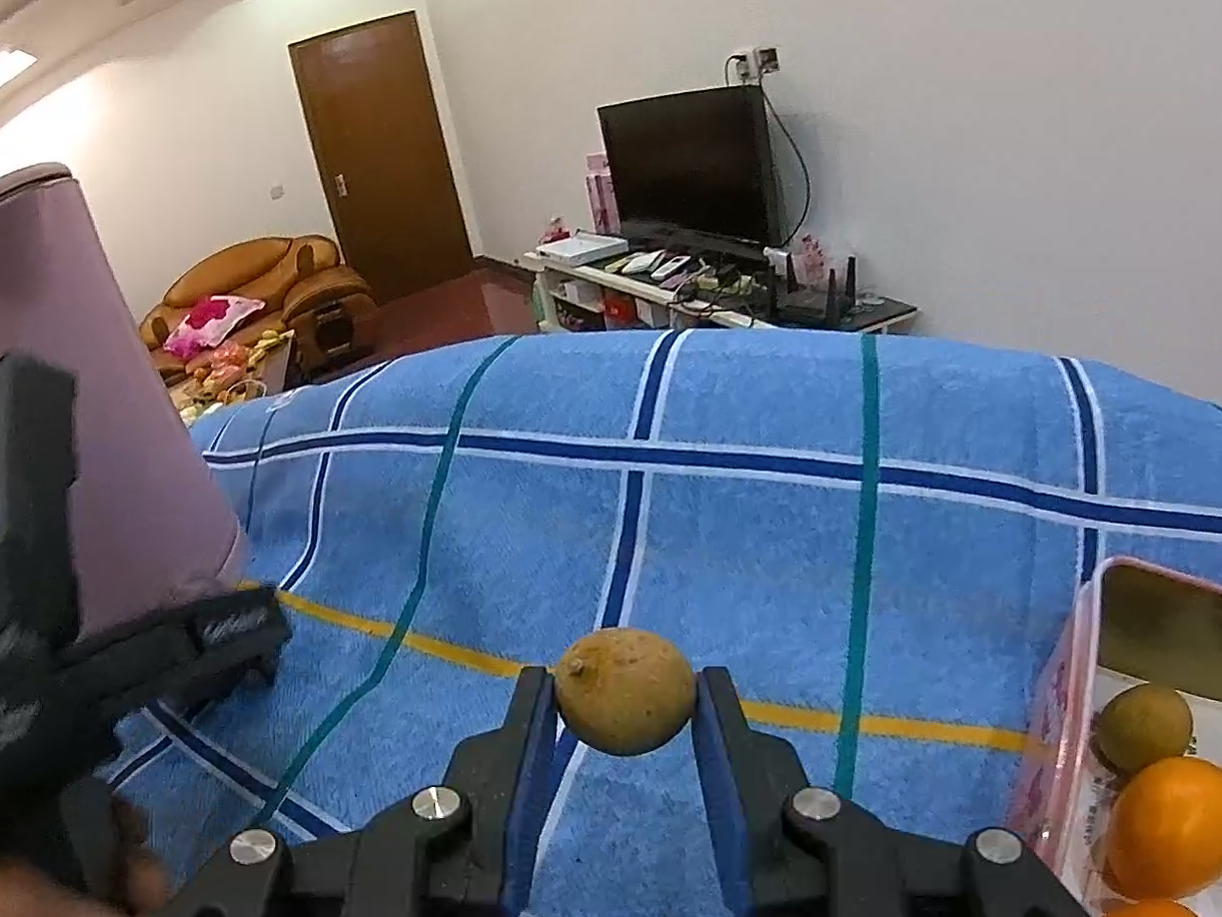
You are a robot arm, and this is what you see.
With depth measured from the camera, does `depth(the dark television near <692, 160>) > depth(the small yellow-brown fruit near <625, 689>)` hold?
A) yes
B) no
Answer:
A
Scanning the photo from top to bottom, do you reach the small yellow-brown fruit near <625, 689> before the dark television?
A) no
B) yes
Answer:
A
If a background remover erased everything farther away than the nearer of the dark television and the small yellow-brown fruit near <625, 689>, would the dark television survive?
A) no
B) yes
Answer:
A
